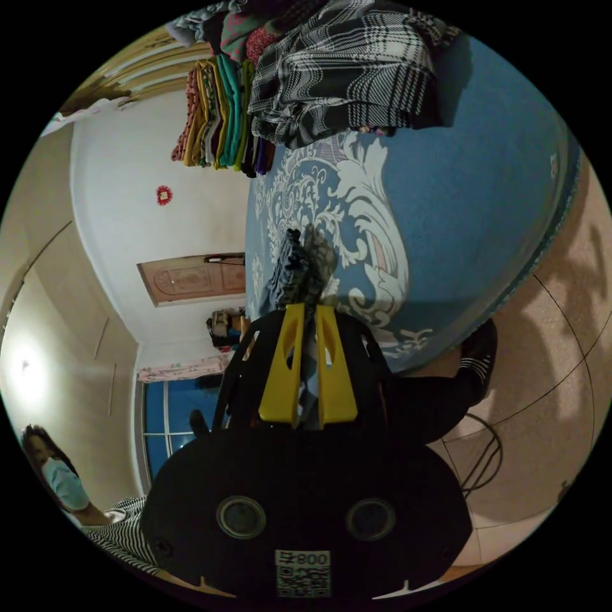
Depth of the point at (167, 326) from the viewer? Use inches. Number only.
126.8
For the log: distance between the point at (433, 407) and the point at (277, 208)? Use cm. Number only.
54.7
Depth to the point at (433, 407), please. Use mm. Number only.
262
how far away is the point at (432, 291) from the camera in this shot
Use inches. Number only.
4.6
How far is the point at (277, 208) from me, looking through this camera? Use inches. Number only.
15.4
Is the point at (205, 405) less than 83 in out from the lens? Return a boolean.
False
